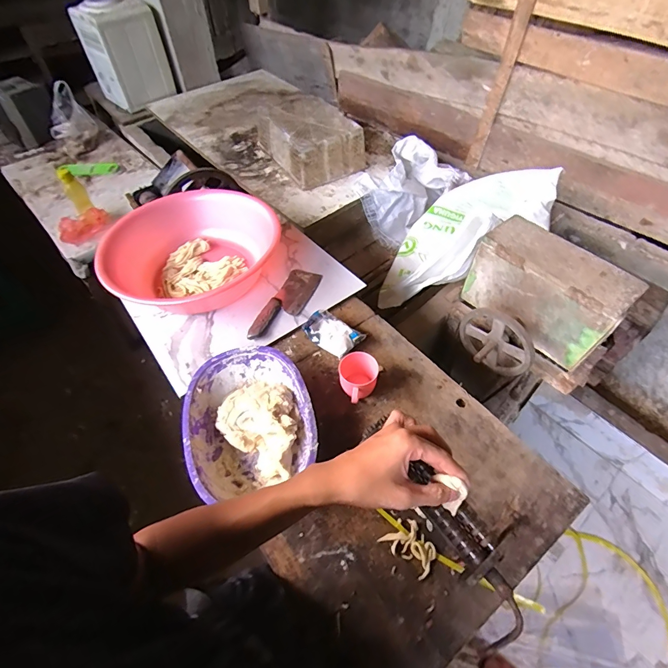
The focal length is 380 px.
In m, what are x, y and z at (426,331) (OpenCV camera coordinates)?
(0.284, -0.008, 1.172)

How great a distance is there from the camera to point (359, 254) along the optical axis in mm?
1649

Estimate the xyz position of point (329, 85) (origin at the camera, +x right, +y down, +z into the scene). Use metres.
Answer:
(-0.026, -1.396, 2.151)

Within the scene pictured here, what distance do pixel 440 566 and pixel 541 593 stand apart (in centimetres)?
99.4

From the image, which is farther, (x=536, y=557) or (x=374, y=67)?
(x=374, y=67)

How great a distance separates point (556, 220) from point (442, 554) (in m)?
1.405

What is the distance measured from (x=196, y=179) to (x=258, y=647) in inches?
43.43

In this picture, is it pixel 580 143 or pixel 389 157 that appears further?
pixel 389 157

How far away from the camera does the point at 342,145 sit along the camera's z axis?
5.260 ft

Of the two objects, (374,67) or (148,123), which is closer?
(374,67)

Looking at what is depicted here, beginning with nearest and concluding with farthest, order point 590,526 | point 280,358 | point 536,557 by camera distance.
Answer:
point 536,557 < point 280,358 < point 590,526

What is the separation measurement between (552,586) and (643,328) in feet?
3.015

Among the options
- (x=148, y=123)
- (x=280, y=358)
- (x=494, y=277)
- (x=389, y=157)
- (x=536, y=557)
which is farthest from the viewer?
(x=148, y=123)

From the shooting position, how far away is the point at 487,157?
5.521 feet

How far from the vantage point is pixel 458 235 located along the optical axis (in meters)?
1.191

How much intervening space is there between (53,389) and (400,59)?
7.015 ft

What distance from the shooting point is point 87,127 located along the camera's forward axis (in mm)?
1933

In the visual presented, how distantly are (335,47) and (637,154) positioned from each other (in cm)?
146.5

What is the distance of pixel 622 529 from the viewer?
4.484 ft

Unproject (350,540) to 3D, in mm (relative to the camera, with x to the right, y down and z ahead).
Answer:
(27, 327, 606)

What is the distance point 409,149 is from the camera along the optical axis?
65.41 inches

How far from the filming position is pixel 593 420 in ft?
4.747

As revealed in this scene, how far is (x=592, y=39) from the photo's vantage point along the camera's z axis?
123.6 centimetres
